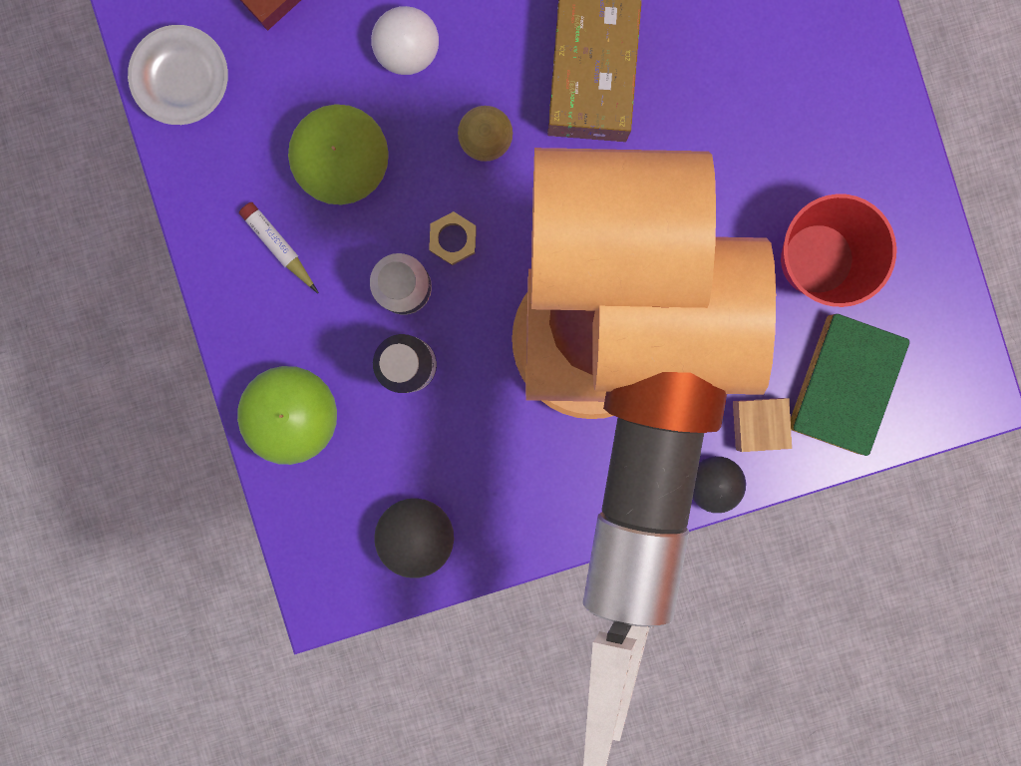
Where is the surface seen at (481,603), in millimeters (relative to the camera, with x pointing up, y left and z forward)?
(-299, 40, 2565)

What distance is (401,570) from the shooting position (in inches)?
61.73

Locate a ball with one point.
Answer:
(414, 538)

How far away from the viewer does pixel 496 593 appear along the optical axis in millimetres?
2565

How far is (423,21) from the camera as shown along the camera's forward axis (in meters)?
1.573

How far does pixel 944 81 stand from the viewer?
100.96 inches

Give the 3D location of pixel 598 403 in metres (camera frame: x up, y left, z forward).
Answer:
(-0.017, -0.074, 1.586)

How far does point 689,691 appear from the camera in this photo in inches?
100.99

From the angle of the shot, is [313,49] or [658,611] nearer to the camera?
[658,611]

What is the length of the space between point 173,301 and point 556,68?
1.138 metres

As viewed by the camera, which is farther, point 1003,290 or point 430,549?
point 1003,290

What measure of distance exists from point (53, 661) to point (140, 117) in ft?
3.809

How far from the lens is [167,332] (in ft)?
8.414

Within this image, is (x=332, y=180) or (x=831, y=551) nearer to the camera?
(x=332, y=180)

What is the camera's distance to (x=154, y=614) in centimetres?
256.5

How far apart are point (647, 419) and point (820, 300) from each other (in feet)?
1.126

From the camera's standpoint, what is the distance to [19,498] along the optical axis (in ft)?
8.415

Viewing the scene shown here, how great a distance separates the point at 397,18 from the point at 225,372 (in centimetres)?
33.3
